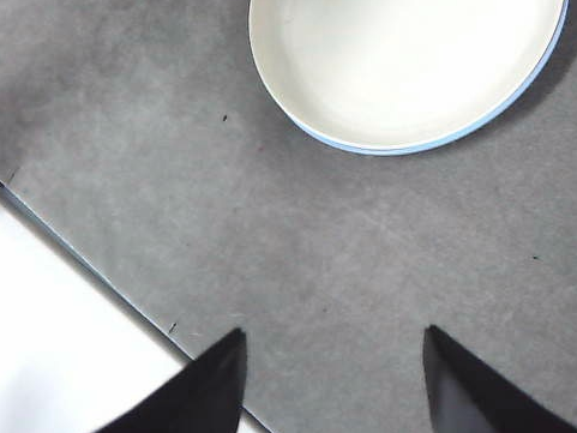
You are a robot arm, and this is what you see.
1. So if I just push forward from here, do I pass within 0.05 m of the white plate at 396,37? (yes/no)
no
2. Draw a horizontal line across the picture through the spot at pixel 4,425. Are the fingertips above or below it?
In the picture, the fingertips are above the spot at pixel 4,425.
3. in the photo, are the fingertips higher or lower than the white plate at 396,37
The fingertips are lower in the photo.
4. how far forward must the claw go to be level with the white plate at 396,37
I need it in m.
The white plate at 396,37: 0.282 m.
